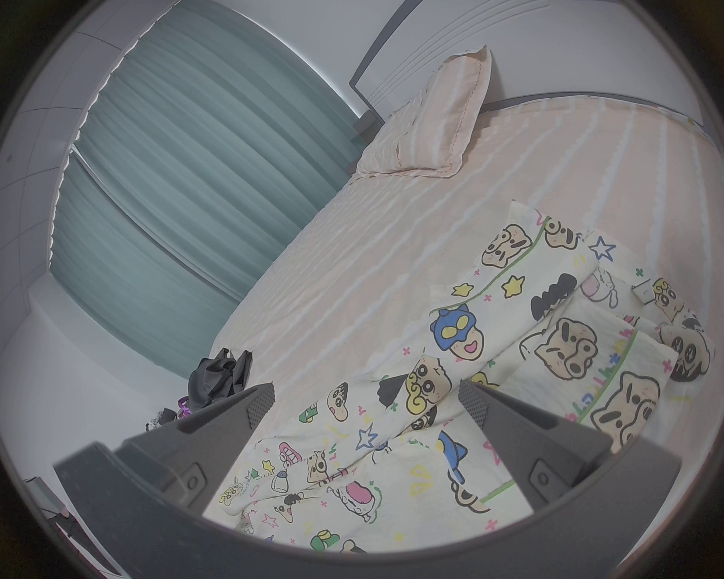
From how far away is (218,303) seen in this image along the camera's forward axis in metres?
1.509

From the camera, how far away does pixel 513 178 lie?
0.229 meters

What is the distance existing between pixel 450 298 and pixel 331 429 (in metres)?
0.196

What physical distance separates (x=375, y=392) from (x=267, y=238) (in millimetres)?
1522

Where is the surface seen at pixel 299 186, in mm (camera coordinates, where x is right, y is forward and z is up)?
(-463, 1306, 761)

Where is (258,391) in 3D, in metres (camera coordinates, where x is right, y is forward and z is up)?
(-0.047, 0.075, -0.046)

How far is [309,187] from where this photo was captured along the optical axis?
52.37 inches

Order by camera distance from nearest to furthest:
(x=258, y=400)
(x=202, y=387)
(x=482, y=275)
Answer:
(x=258, y=400)
(x=482, y=275)
(x=202, y=387)

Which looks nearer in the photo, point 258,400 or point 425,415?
point 258,400

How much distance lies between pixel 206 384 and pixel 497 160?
3.041 feet

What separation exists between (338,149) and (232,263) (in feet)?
4.023

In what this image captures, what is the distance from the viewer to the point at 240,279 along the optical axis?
148.0 cm

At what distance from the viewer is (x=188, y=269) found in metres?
1.296

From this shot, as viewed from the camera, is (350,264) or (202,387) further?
(202,387)

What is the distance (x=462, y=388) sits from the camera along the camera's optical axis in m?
0.086

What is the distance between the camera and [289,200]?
132.8 cm

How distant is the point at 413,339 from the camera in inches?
7.77

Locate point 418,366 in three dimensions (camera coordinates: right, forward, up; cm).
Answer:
(4.7, 15.1, -6.4)

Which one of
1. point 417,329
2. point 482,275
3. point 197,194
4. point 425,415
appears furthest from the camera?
point 197,194

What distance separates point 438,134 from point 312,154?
1195mm

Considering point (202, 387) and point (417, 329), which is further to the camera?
point (202, 387)

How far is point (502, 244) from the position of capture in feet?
0.546

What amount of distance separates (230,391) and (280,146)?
1.481 meters
